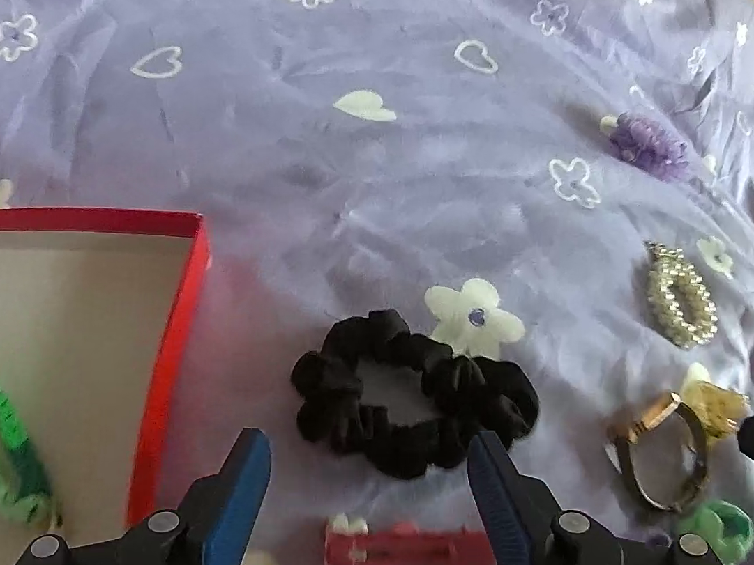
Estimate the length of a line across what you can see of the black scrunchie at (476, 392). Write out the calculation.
Actual size ≈ 5.0 cm
Edge pixels: (380, 470), (437, 342)
Size in pixels = sqrt((437 - 380)^2 + (470 - 342)^2) = 140 px
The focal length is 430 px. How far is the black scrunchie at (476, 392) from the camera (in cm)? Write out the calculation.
Distance = focal length * actual size / size in pixels = 430 * 5.0 / 140 = 15.4 cm
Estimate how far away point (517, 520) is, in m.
0.076
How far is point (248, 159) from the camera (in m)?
0.206
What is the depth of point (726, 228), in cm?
28.4
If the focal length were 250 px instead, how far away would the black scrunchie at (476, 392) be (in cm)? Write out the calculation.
Distance = focal length * actual size / size in pixels = 250 * 5.0 / 140 = 8.9 cm
